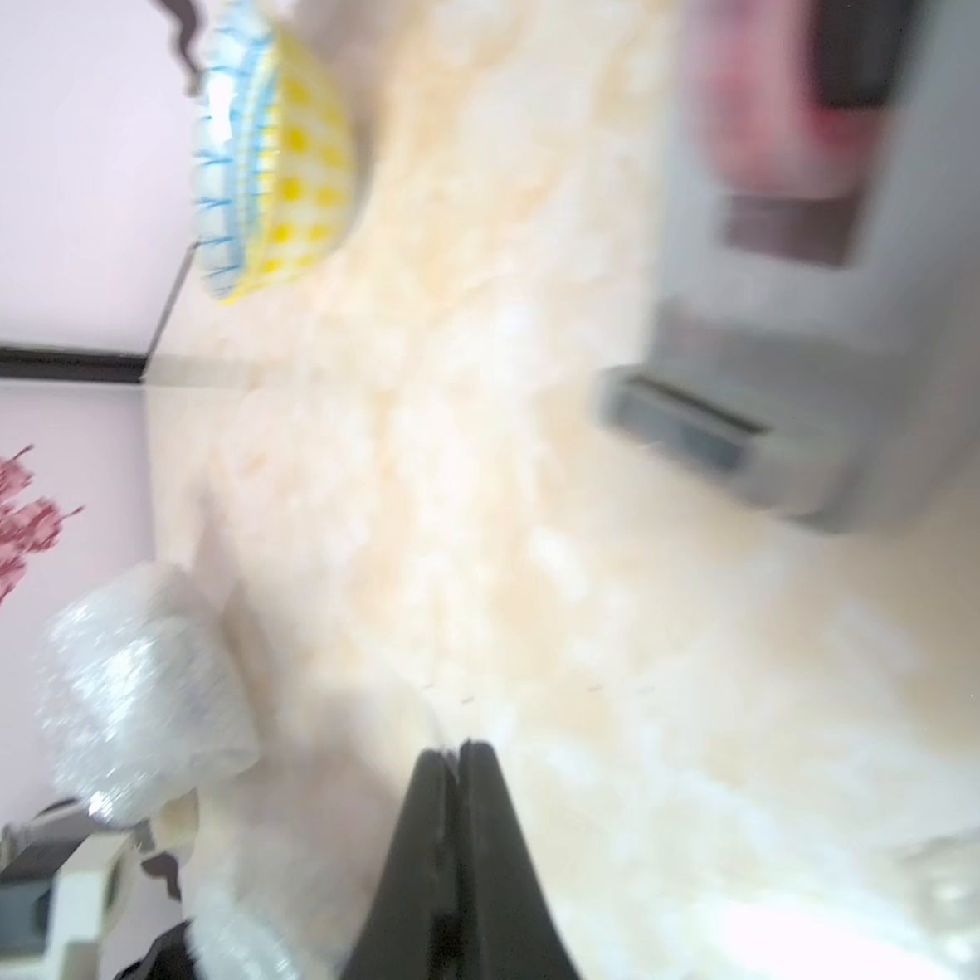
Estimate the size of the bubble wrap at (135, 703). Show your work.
Real size: about 15.4 cm
Edges: (83, 596), (179, 795)
Size in pixels = sqrt((179 - 83)^2 + (795 - 596)^2) = 221 px
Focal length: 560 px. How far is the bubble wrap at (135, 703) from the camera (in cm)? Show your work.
Depth = focal length * real size / size in pixels = 560 * 15.4 / 221 = 39.0 cm
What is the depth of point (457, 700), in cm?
22.1
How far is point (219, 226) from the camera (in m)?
0.296
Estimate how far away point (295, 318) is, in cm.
34.3
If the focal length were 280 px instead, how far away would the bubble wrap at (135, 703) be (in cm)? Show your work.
Depth = focal length * real size / size in pixels = 280 * 15.4 / 221 = 19.5 cm
